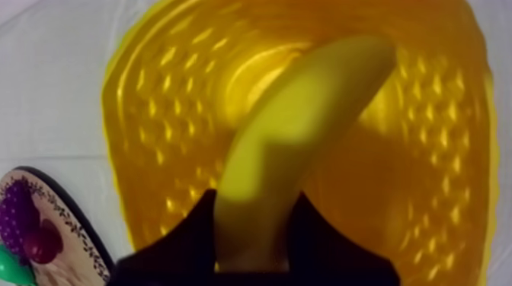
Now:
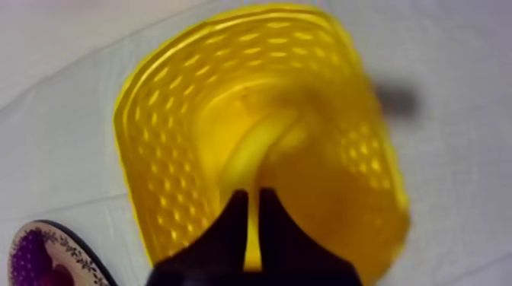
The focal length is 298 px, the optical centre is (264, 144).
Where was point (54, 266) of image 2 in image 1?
[42, 221]
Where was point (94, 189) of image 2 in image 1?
[87, 143]
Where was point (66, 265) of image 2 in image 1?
[55, 223]
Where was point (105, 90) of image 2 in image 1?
[109, 19]
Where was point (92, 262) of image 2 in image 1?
[82, 227]
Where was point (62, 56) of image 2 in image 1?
out of view
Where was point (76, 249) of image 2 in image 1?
[64, 211]
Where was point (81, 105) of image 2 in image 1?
[79, 35]
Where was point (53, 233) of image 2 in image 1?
[40, 187]
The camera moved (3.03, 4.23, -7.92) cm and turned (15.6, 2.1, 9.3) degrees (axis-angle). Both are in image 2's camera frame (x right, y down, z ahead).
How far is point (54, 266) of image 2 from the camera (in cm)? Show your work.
In image 1: (42, 221)
Lens distortion: too large to triangulate
Depth by eye ≈ 31.8 cm
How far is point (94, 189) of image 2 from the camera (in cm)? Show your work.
In image 1: (87, 143)
Lens distortion: too large to triangulate
Depth by eye ≈ 32.5 cm
